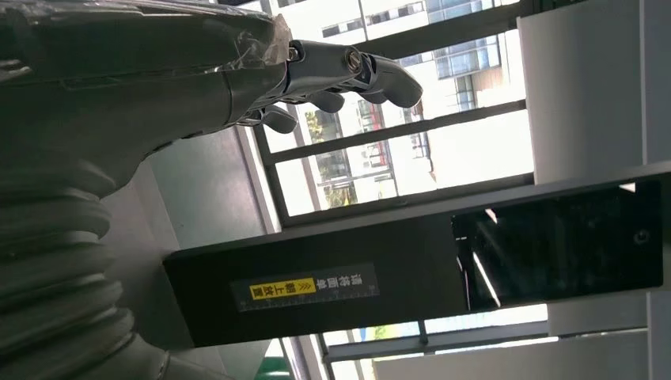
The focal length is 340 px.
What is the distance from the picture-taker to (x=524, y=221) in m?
0.411

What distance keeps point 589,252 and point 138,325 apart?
0.574 m

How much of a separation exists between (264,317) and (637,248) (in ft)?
1.604

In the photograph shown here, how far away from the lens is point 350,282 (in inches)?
18.31

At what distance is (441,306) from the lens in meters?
0.455

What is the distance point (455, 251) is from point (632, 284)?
215 mm

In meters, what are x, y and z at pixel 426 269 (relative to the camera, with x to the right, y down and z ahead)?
(0.117, 0.101, 0.445)

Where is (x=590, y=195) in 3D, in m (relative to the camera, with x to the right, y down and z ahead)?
(0.296, 0.004, 0.392)

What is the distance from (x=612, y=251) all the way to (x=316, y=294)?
14.71 inches

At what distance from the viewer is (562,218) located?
40.3cm

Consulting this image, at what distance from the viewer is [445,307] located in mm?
454

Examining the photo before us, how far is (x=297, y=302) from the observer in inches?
19.10

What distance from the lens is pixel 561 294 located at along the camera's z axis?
1.399 ft

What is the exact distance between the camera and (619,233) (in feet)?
1.304

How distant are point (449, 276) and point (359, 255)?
121 millimetres

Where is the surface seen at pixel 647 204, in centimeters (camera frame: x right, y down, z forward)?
(35.7, 1.4, 38.5)

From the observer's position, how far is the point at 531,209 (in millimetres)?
406

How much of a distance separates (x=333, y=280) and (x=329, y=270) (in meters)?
0.016
